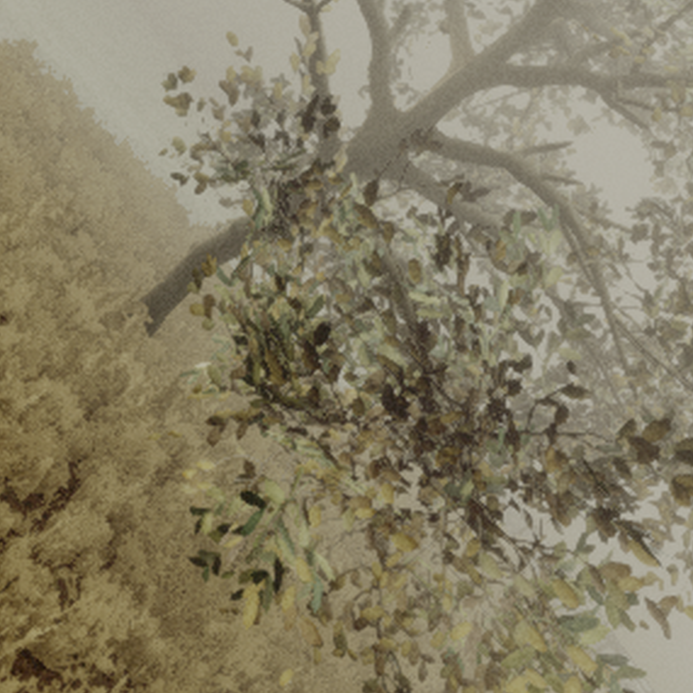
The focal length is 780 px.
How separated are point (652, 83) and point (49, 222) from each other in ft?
22.0

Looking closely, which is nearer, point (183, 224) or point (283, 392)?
point (283, 392)

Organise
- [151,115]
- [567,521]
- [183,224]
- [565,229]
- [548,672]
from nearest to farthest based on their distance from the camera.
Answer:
[567,521]
[548,672]
[565,229]
[183,224]
[151,115]

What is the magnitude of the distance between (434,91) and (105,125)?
1177 cm

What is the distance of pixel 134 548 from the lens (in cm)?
611

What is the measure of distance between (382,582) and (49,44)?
19.2 meters

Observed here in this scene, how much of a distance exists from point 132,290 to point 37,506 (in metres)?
4.11

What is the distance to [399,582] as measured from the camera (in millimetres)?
5006

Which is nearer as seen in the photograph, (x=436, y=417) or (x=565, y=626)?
(x=565, y=626)

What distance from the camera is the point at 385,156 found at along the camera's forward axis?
9045 millimetres

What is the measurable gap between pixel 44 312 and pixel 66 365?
56cm

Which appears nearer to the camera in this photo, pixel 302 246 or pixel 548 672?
pixel 548 672

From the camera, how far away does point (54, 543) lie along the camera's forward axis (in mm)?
5658

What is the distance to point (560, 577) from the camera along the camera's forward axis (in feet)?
15.8

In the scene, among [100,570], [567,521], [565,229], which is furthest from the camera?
[565,229]

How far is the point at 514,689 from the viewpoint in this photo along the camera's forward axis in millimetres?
4469

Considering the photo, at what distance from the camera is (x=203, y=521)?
5.37 metres

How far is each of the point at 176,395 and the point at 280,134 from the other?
3.48 meters

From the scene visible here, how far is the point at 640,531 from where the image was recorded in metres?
4.44

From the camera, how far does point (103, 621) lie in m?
5.17

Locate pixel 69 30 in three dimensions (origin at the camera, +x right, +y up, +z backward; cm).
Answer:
(-977, 1117, -2488)

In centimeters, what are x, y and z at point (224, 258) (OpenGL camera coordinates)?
(-155, 111, -945)
